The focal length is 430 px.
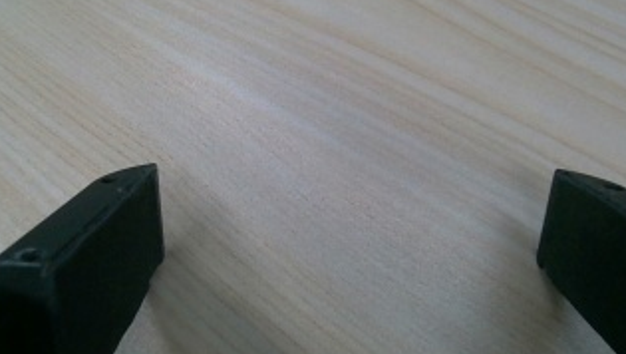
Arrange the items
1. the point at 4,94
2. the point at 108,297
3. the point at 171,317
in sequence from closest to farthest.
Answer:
the point at 108,297
the point at 171,317
the point at 4,94

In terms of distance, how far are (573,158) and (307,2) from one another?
8.9cm

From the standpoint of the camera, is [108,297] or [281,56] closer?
[108,297]

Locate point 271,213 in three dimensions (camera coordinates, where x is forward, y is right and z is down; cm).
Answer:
(10.5, -1.0, 0.9)

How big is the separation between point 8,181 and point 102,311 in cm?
6.4

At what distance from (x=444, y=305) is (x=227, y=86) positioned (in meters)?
0.079

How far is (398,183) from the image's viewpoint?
0.109 m

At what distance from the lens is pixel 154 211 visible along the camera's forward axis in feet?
0.265

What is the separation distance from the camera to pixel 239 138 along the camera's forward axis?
11.3 cm

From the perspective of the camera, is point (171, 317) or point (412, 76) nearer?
point (171, 317)

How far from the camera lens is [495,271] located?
0.327 ft

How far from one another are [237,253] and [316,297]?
0.021m

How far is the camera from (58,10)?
13.2 centimetres

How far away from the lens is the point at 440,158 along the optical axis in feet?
0.367

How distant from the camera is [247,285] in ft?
0.320

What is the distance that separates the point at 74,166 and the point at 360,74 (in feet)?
0.264

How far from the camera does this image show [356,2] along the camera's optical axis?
0.135 metres

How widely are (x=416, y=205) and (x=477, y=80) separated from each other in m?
0.044

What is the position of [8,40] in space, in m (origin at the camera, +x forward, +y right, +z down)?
(0.126, -0.092, -0.041)

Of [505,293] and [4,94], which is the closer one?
[505,293]

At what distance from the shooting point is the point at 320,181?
108 millimetres

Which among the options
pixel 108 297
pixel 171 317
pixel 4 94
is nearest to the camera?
pixel 108 297

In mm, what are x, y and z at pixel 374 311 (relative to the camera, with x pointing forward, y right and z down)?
(96, 13, 29)
